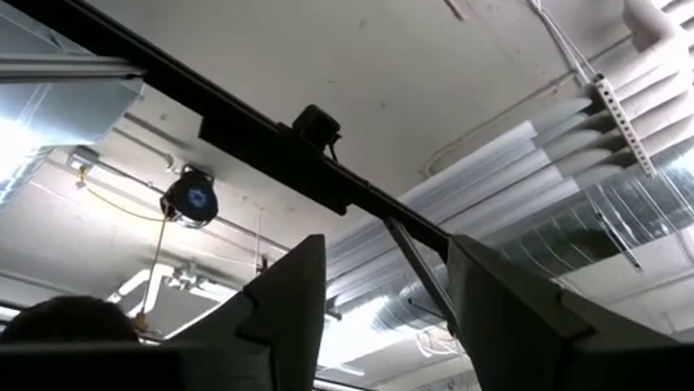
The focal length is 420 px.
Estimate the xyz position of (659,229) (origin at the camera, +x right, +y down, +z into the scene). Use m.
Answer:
(1.781, 0.193, 2.383)

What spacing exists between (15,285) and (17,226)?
2.184ft

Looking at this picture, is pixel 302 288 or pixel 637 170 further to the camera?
pixel 637 170

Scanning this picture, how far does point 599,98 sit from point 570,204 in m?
0.956

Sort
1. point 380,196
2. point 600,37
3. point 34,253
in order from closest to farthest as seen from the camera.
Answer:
point 380,196
point 600,37
point 34,253

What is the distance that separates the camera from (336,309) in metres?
2.944

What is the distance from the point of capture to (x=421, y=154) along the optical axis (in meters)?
2.539

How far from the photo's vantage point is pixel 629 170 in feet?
6.728

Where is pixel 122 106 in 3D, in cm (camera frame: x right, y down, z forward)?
(-89.4, -35.4, 168.2)

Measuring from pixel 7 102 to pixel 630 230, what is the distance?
3077 millimetres

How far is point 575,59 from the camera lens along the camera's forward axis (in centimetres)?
208.5

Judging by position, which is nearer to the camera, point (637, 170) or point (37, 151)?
point (37, 151)

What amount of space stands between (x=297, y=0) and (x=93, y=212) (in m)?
1.889

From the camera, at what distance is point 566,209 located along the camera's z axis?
2447 millimetres

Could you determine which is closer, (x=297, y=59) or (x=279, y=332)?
(x=279, y=332)

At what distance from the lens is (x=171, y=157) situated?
2.410 metres

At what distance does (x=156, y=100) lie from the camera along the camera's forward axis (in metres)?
2.128

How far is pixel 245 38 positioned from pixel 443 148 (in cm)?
127.3

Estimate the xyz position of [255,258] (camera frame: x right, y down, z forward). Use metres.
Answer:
(-0.684, 0.467, 3.205)

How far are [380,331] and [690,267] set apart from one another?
2840 mm

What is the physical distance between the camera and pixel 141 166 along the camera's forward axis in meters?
2.446

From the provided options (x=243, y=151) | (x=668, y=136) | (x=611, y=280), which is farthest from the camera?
(x=611, y=280)

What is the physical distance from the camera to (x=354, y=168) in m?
2.563
